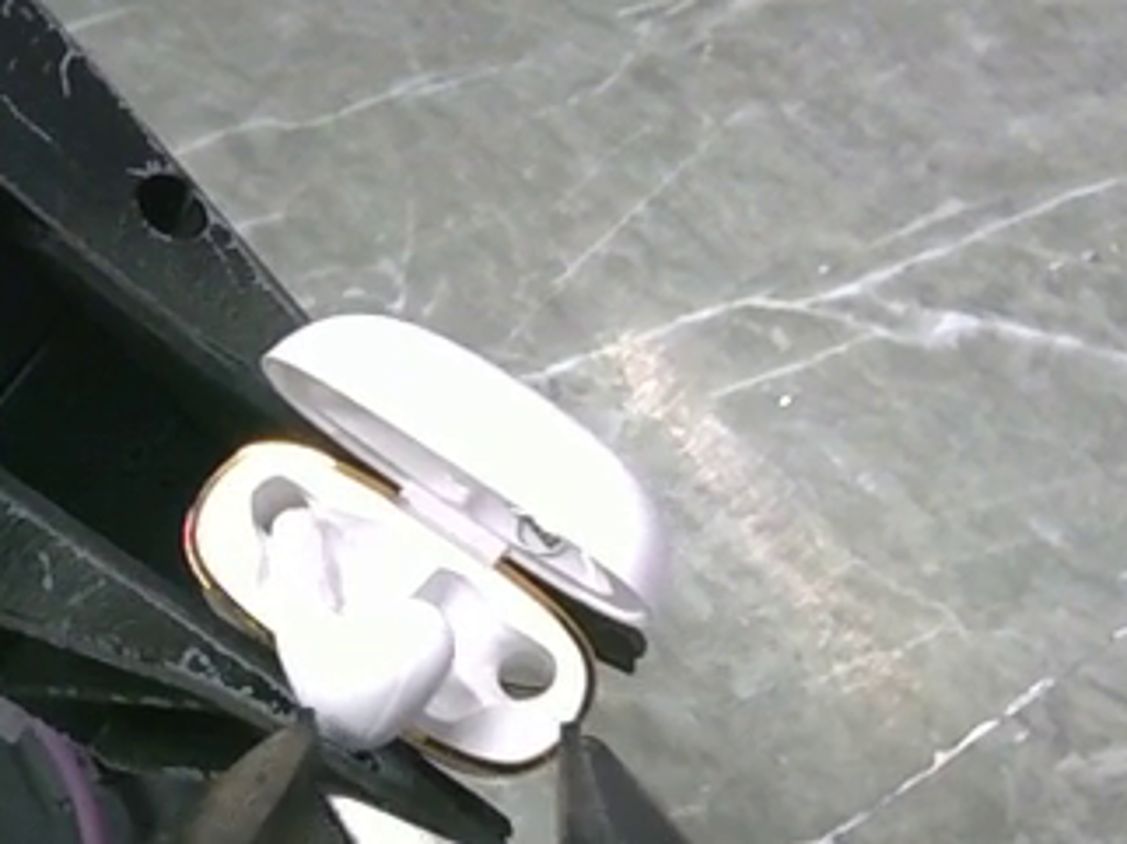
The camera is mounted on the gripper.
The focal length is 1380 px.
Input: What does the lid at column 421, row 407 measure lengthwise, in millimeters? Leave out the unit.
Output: 49
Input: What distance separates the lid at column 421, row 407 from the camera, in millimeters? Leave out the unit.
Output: 152
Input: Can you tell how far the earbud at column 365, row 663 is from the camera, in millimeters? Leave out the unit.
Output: 150
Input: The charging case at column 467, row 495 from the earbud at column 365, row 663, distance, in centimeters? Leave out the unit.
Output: 2.4
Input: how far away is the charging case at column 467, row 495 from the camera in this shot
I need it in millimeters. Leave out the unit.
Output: 160
